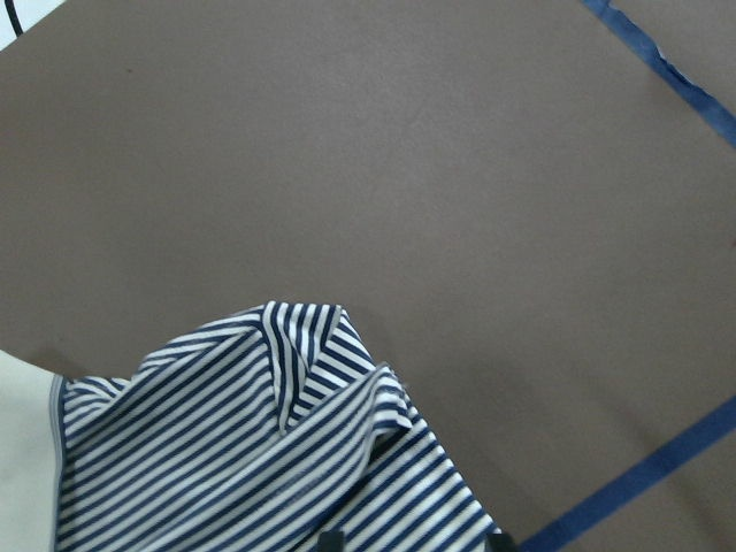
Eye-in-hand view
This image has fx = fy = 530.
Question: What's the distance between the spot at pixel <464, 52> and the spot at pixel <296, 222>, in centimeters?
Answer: 12.2

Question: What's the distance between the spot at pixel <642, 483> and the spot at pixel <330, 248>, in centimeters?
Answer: 16.7

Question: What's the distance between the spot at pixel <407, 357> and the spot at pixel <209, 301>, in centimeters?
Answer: 10.3

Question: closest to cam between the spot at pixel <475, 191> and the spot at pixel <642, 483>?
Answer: spot at pixel <642, 483>

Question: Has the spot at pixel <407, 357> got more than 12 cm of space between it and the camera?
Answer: yes

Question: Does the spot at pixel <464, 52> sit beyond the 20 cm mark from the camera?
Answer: yes

